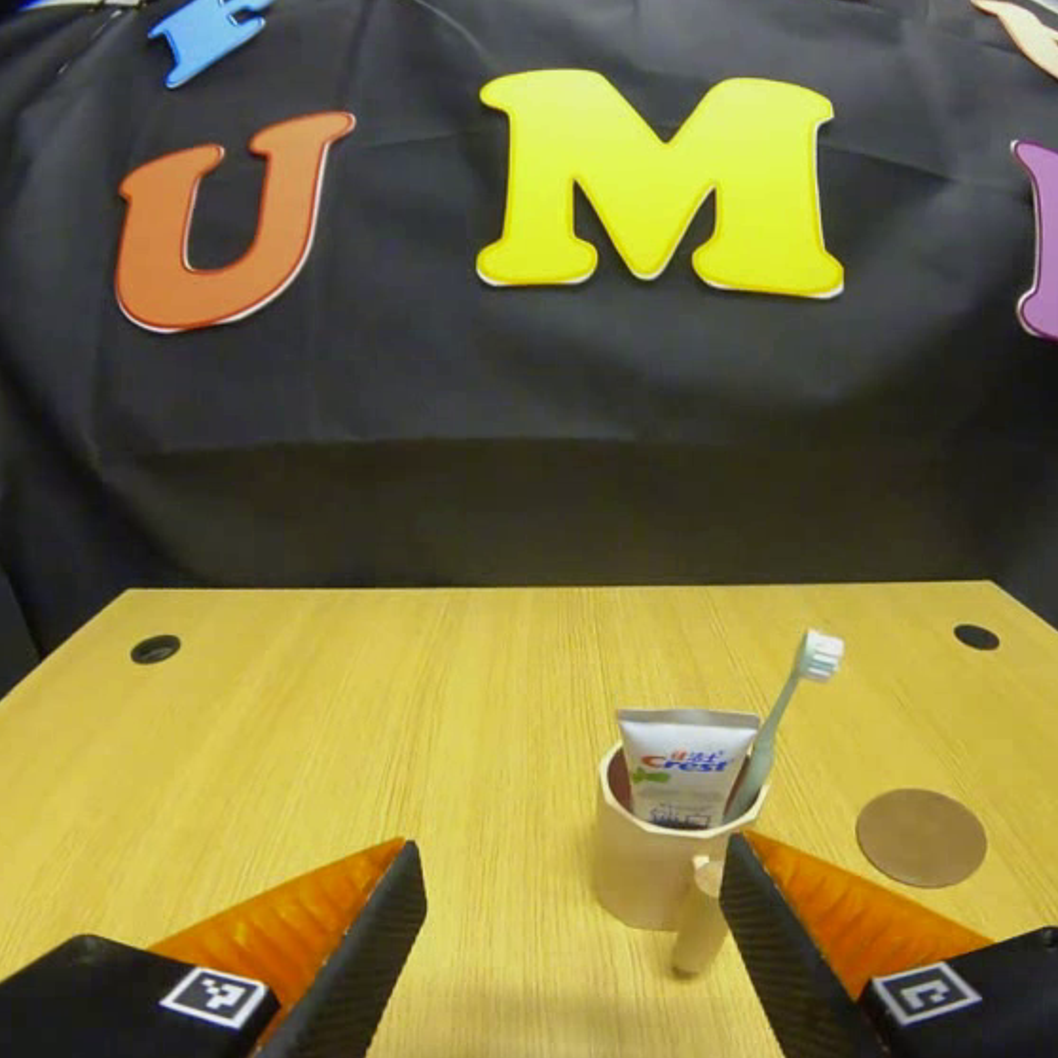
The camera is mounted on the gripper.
Edge to edge, how wide is the toothpaste tube in centimeters? Round it.
4

